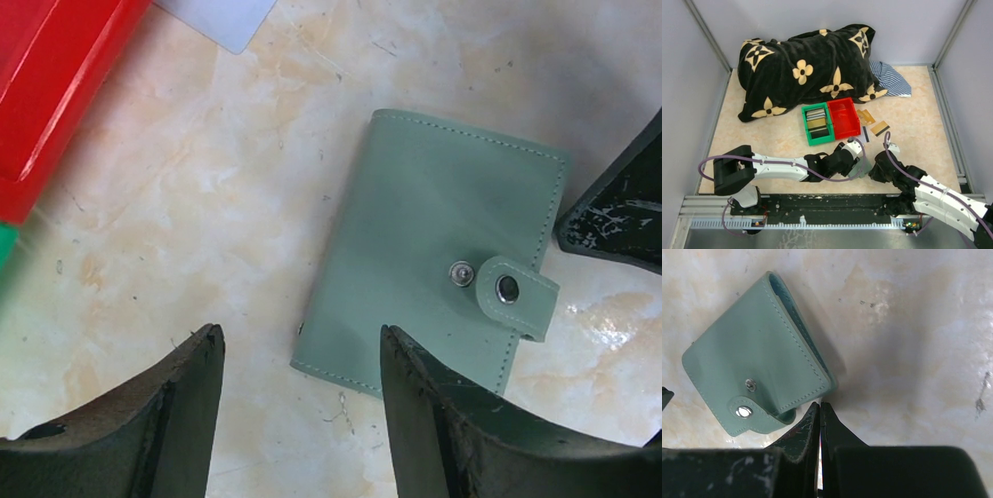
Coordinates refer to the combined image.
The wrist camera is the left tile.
So is the grey-green card holder at pixel (431, 246) left of the fingers, or right of them?
Answer: Right.
how far forward along the gripper's pointing direction is the grey-green card holder at pixel (431, 246) relative to the finger tips
Answer: Roughly 1.7 in.
